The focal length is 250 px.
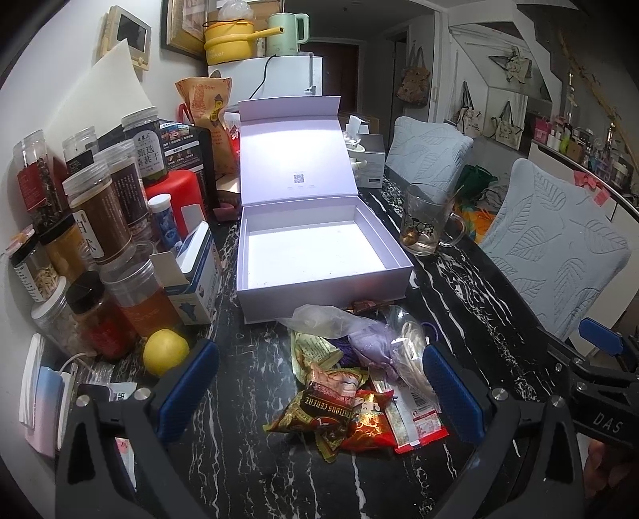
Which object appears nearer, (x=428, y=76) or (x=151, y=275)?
(x=151, y=275)

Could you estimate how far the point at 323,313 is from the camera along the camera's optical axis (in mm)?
236

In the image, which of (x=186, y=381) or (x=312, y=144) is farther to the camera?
(x=312, y=144)

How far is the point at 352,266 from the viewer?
0.384 meters

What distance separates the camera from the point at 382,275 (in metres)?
0.296

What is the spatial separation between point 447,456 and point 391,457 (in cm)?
6.1

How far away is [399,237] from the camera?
457 mm

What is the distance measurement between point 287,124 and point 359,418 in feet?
1.780

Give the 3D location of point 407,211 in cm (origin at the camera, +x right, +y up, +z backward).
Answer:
(14.8, 9.7, -37.9)

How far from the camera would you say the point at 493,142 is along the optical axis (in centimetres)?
166.0

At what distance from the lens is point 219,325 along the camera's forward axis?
0.297 meters

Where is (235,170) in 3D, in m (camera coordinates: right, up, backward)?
(-0.179, 0.217, -0.480)

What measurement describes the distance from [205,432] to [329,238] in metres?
0.361

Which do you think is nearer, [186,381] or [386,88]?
[186,381]

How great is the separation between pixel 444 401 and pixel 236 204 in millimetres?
496

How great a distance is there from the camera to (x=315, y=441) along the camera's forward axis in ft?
0.629

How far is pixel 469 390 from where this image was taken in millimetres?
67

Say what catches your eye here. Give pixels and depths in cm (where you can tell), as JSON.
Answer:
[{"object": "pale purple pouch", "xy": [372, 347], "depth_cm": 22.7}, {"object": "jars", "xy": [100, 224]}, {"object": "crumpled clear plastic bag", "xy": [324, 317]}]
